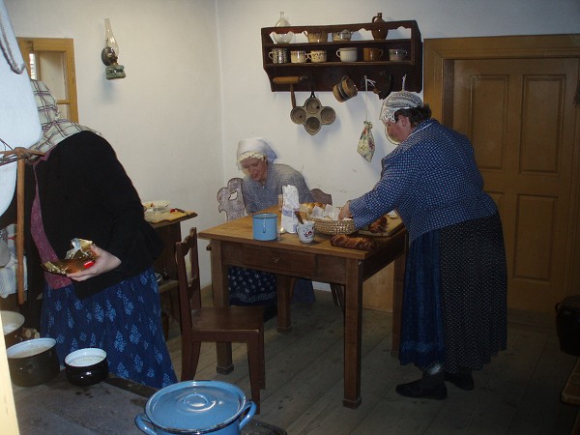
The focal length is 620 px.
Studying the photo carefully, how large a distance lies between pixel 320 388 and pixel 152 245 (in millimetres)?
1742

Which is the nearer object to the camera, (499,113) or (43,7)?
(43,7)

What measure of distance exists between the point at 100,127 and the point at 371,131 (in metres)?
1.77

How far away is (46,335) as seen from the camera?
1902mm

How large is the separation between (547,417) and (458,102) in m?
2.04

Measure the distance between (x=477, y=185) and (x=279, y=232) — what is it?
0.99 metres

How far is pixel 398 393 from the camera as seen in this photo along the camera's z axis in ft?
10.5

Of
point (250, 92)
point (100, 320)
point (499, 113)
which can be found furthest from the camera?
point (250, 92)

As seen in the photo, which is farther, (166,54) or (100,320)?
(166,54)

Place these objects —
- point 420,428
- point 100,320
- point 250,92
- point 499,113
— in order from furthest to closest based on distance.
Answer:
point 250,92
point 499,113
point 420,428
point 100,320

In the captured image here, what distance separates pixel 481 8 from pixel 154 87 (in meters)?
2.15

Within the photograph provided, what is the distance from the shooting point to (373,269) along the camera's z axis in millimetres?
3043

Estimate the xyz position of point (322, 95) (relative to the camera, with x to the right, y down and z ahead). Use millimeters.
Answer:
(229, -866, 4402)

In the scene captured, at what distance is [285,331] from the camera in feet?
13.1

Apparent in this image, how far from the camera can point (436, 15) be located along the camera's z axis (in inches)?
153

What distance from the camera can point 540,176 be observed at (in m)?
3.92

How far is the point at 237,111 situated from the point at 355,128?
999mm

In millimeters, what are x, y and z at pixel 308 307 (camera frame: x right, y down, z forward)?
(134, 642, 4418)

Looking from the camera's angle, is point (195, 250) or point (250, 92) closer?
point (195, 250)

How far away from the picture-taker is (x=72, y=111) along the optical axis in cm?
358

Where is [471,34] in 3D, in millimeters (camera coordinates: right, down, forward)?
(1116, -1128, 3830)

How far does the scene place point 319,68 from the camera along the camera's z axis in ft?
14.2

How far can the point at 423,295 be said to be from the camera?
117 inches
